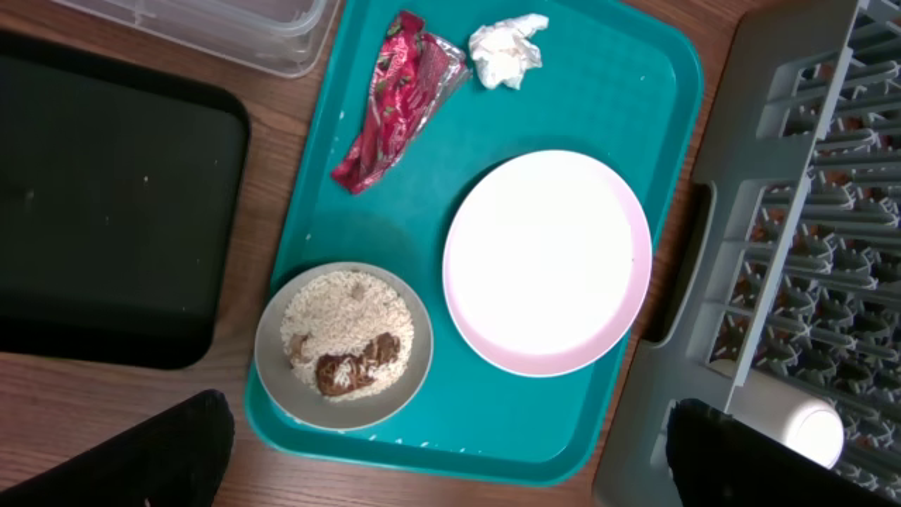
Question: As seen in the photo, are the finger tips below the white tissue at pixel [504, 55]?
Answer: Yes.

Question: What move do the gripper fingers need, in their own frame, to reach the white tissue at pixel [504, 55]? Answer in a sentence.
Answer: For the jaws to reach the white tissue at pixel [504, 55], they need to travel 1.5 inches right, 2.2 inches up and 11.7 inches forward.

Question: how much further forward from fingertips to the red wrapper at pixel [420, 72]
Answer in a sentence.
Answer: Along the tool axis, the red wrapper at pixel [420, 72] sits beyond the tool tip by 11.2 inches.

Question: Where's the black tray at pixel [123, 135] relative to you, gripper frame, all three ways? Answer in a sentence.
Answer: Measured from the fingertips in the gripper frame, the black tray at pixel [123, 135] lies 8.7 inches left, 0.4 inches up and 9.4 inches forward.

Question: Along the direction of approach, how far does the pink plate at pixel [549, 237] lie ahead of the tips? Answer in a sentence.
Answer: Ignoring sideways offset, the pink plate at pixel [549, 237] is ahead of the fingertips along the approach axis by 11.2 inches.

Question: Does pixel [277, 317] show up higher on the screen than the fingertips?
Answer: Yes.

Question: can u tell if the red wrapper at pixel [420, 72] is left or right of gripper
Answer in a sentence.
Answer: The side of the gripper that the red wrapper at pixel [420, 72] is on is the left.

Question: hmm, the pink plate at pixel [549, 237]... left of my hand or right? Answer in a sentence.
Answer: The lateral correction needed for the pink plate at pixel [549, 237] is to the right.

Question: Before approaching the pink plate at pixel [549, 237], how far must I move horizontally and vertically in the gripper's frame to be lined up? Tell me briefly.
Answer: Go 3.2 inches right and 3.3 inches down.

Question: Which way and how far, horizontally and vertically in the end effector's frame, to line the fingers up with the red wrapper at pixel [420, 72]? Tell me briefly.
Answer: You'd move 0.9 inches left and 1.8 inches up.

